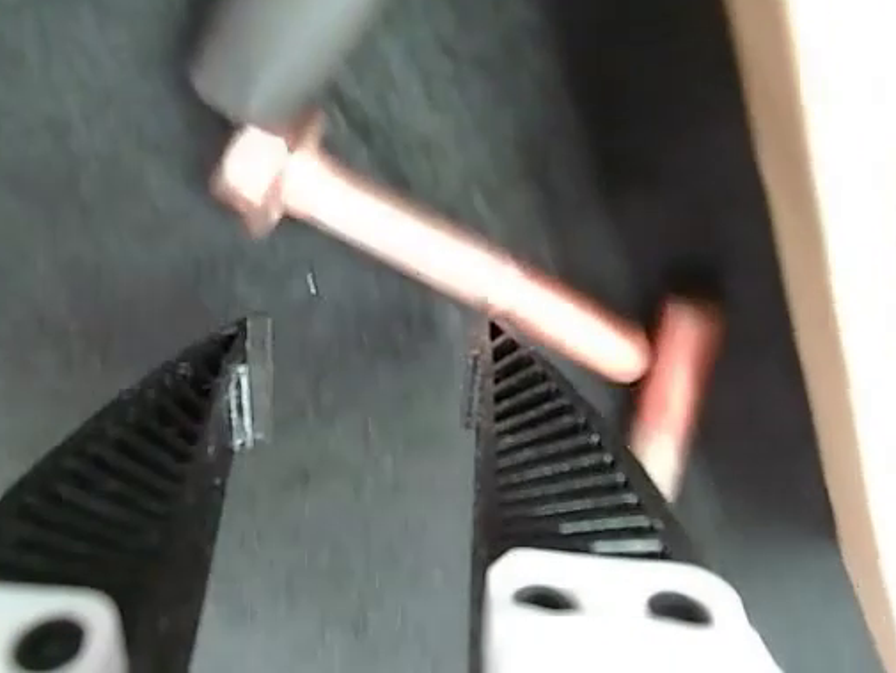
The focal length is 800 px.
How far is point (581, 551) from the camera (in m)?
0.083
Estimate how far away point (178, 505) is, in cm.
9.2
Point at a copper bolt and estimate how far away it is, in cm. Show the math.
Pixel: (268, 176)
Edges: (225, 152), (596, 303)
Span in the image = √((596 − 225)² + (303 − 152)²) = 401 px
True span ≈ 6.0 cm
Depth = focal length × true span ÷ span in the image = 800 × 6.0 ÷ 401 = 12.0 cm
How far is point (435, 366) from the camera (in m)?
0.135
